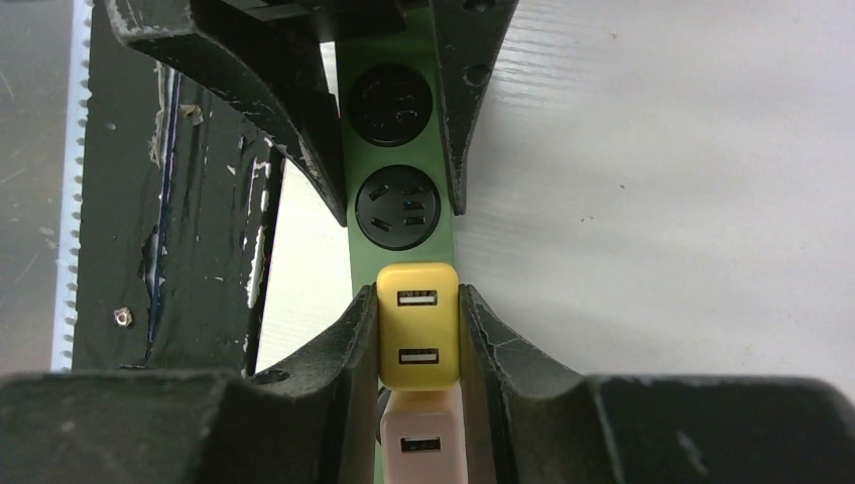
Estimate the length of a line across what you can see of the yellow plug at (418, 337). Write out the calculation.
Real size: about 3.9 cm
Opposite edges: (417, 263), (419, 390)
Size in the image = sqrt((419 - 417)^2 + (390 - 263)^2) = 127 px
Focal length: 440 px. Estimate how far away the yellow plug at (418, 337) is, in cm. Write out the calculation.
Depth = focal length * real size / size in the image = 440 * 3.9 / 127 = 13.5 cm
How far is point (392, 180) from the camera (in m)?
0.186
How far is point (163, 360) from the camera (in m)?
0.256
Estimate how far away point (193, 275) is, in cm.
24.9
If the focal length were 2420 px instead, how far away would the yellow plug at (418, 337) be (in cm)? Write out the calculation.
Depth = focal length * real size / size in the image = 2420 * 3.9 / 127 = 74.3 cm
